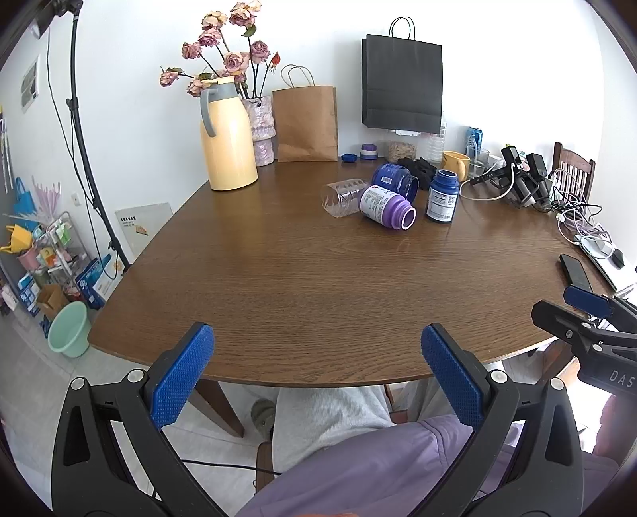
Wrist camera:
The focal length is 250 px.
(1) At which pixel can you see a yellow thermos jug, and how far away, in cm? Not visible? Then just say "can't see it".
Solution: (226, 137), 52.7 centimeters
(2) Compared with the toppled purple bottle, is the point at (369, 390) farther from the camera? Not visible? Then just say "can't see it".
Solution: No
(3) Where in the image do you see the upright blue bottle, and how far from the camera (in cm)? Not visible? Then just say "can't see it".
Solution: (442, 195), 40.5 centimeters
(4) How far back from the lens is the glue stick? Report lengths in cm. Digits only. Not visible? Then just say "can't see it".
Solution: can't see it
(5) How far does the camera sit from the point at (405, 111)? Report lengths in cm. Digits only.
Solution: 62.7
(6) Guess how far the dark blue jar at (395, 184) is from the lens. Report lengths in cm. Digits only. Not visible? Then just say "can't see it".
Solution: 43.7
